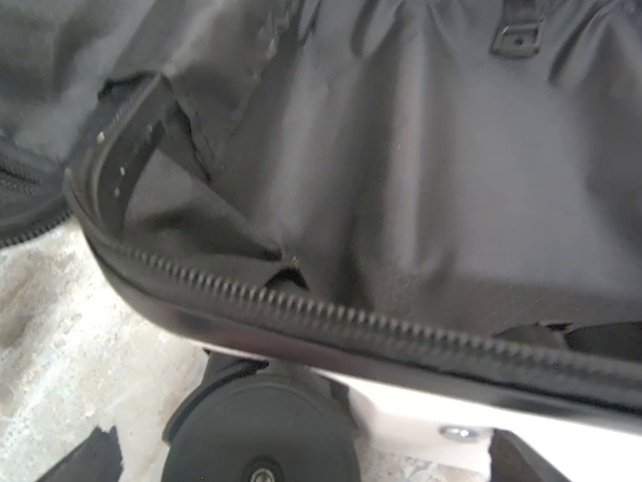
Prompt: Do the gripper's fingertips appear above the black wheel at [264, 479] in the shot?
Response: Yes.

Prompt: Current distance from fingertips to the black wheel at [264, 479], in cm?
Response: It's 2.2 cm.

